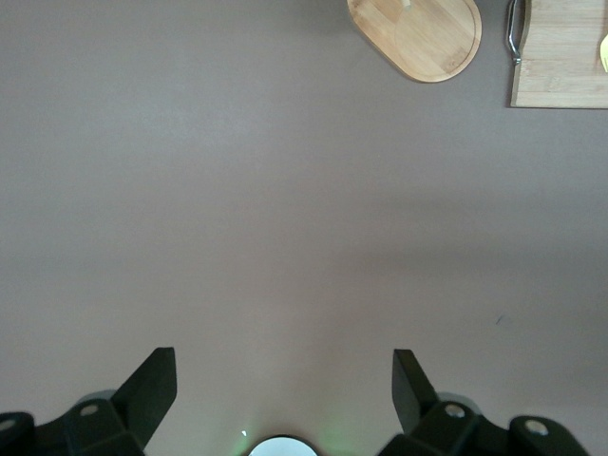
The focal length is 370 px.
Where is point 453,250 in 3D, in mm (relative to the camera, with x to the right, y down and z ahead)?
(248, 31, 621)

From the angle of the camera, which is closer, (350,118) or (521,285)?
(350,118)

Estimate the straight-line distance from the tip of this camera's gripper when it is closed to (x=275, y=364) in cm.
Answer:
54.1

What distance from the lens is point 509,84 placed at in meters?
0.56

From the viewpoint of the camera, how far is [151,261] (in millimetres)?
638

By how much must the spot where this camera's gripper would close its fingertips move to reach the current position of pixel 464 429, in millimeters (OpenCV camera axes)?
(52, -10, -67)

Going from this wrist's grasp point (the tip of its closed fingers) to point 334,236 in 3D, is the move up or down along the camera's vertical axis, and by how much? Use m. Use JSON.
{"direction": "up", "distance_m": 0.056}

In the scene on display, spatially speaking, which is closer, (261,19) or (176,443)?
(261,19)

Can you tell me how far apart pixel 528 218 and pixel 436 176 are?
17.3cm

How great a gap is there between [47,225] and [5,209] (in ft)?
0.25

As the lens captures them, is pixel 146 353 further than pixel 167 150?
Yes

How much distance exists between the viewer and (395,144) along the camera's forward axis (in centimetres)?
58.8

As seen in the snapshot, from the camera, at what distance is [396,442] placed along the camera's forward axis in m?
0.09

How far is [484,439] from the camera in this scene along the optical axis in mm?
100

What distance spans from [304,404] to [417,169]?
472 mm

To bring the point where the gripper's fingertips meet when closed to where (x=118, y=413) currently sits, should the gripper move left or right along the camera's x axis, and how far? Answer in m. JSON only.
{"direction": "left", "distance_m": 0.046}

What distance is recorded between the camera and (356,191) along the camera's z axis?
605 millimetres

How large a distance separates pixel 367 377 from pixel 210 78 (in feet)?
1.90

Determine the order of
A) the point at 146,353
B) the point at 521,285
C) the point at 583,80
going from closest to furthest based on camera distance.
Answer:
the point at 583,80, the point at 521,285, the point at 146,353

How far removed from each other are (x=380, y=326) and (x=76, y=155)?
23.29 inches

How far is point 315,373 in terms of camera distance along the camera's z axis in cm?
67.5

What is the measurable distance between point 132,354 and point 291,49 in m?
0.60

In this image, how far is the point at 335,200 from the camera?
1.998 feet

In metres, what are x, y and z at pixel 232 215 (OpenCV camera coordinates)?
(-0.125, -0.028, 0.618)

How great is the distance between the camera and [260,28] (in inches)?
21.95

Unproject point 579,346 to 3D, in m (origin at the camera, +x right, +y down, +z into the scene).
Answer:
(0.487, 0.204, 0.651)

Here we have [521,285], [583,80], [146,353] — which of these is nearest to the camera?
[583,80]
